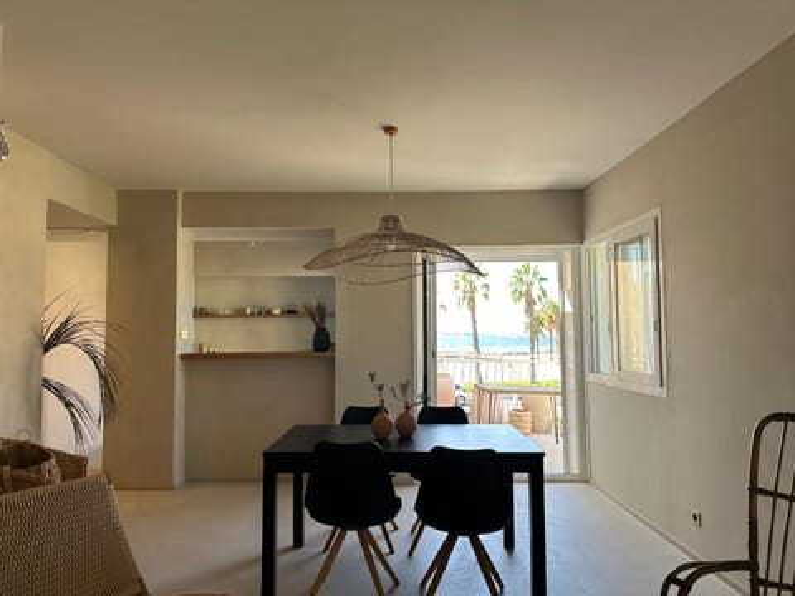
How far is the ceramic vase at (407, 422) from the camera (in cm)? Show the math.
Endpoints: (405, 406), (405, 439)
Physical size ~ 18.6 cm
Size in the image = 439 - 406 = 33 px
Focal length ~ 560 px
Distance = focal length * physical size / size in the image = 560 * 18.6 / 33 = 315.6 cm
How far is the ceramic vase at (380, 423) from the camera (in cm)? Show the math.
Endpoints: (379, 401), (390, 435)
Physical size ~ 20.0 cm
Size in the image = sqrt((390 - 379)**2 + (435 - 401)**2) = 36 px
Distance = focal length * physical size / size in the image = 560 * 20.0 / 36 = 311.1 cm
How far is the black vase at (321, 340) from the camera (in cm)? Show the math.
Endpoints: (321, 326), (321, 351)
Physical size ~ 23.1 cm
Size in the image = 351 - 326 = 25 px
Distance = focal length * physical size / size in the image = 560 * 23.1 / 25 = 517.4 cm
